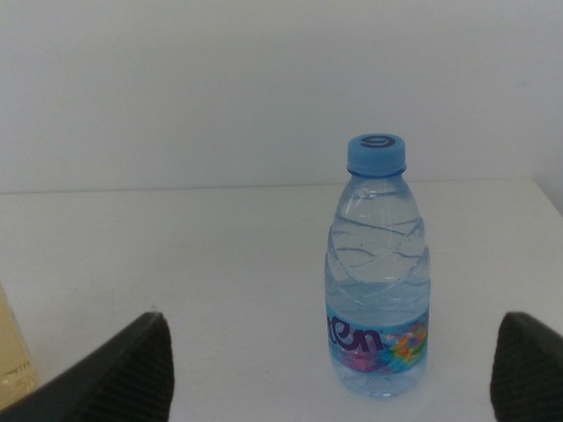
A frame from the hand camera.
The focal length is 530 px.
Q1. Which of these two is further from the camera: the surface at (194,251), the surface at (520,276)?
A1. The surface at (194,251)

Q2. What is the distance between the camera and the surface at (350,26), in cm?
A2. Roughly 55.3 centimeters

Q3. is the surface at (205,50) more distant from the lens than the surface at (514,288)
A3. Yes

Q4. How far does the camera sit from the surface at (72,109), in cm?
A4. Roughly 62.5 centimeters

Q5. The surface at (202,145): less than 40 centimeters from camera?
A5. No

